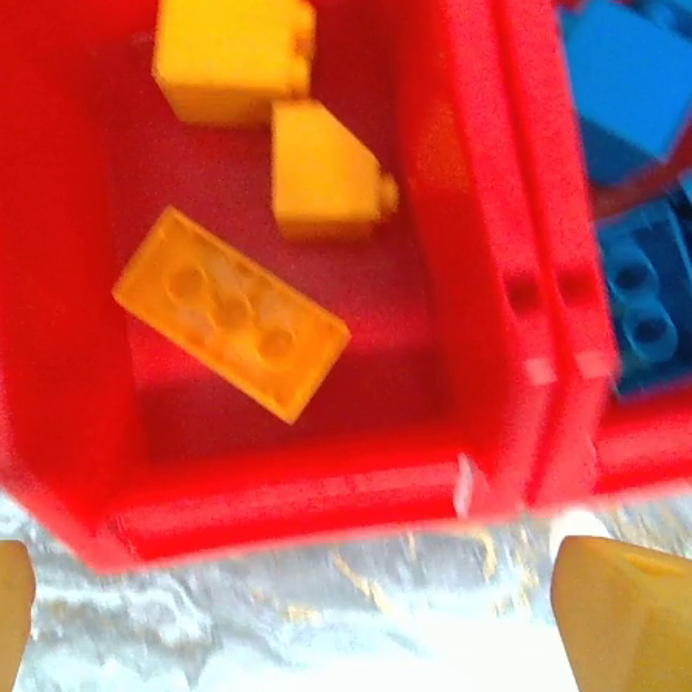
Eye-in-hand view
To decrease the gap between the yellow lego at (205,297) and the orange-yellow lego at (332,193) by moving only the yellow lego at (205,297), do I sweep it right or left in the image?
right

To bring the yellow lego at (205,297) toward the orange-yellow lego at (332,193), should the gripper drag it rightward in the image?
yes

